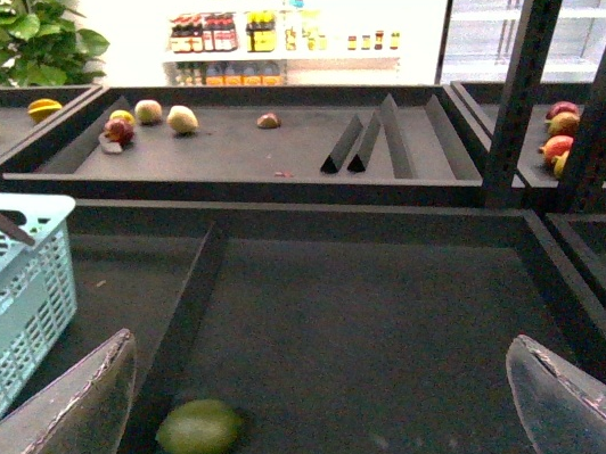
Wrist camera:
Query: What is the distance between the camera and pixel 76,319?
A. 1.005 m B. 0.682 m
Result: B
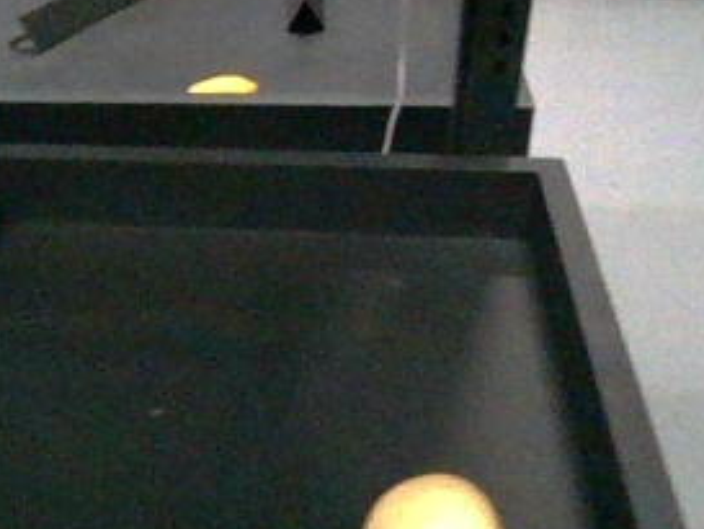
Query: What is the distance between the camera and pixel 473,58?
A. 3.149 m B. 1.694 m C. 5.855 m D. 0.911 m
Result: D
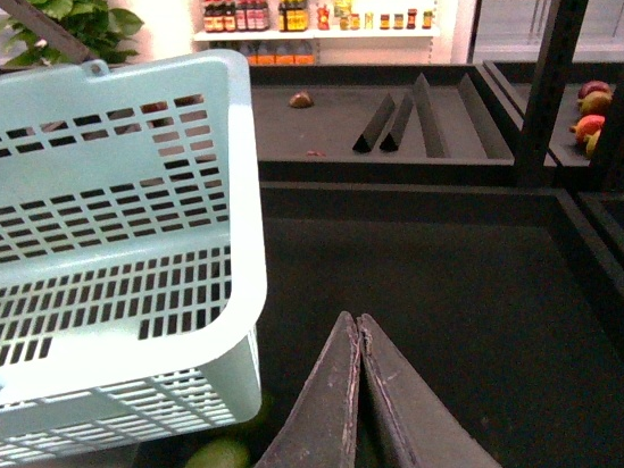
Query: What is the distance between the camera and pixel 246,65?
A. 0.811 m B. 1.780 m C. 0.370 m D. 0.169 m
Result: C
